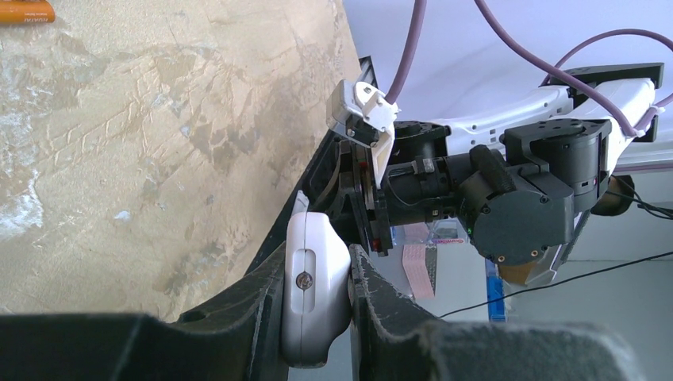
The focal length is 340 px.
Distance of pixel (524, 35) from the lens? approx. 23.0 inches
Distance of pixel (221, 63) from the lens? approx. 11.2 inches
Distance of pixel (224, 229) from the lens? approx. 10.7 inches
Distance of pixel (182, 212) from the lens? approx. 9.3 inches
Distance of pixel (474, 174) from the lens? approx. 10.4 inches
